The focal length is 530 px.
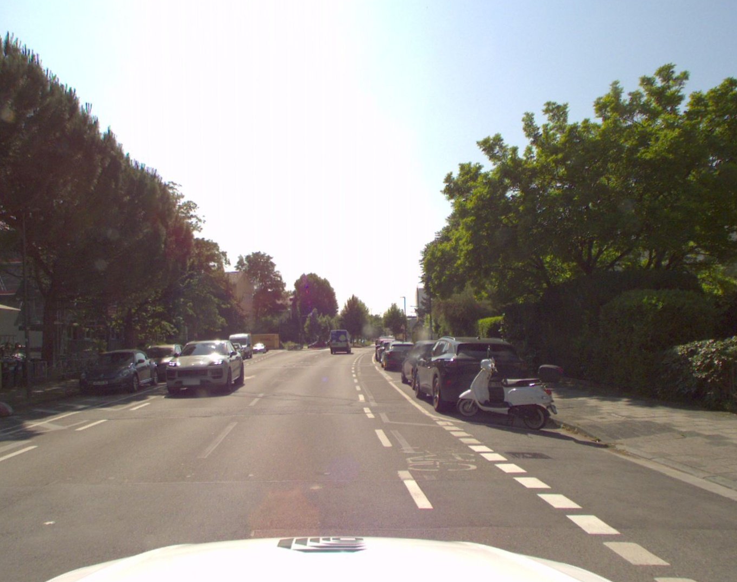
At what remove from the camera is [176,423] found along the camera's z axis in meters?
9.67

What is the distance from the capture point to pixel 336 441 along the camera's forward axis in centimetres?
771

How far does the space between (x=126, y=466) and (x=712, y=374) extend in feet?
34.2

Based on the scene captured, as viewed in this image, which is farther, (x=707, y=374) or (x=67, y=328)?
(x=67, y=328)

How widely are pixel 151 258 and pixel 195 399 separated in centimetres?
926

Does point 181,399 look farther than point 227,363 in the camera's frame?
No

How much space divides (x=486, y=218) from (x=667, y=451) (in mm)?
12265

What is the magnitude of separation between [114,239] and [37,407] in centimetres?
815

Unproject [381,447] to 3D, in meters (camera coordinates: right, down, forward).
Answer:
(0.14, 2.20, 7.41)

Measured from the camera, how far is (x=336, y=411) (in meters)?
11.2

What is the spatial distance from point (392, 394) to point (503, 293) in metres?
7.72

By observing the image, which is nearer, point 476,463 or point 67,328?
point 476,463

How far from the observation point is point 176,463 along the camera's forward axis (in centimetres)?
635

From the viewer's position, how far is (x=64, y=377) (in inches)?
861

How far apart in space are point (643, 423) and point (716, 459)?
228 cm

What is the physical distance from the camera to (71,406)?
1340 centimetres

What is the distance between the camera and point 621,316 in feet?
45.1

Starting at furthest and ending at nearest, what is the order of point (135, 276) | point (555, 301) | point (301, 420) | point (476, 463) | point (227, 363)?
point (135, 276) > point (555, 301) > point (227, 363) > point (301, 420) > point (476, 463)

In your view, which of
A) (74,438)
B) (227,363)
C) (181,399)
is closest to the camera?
(74,438)

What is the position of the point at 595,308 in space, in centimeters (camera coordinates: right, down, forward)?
(597, 51, 1492)

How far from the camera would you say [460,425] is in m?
9.40

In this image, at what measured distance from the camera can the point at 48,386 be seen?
18.9 meters

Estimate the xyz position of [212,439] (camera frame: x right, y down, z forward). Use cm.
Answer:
(-250, 232, 795)
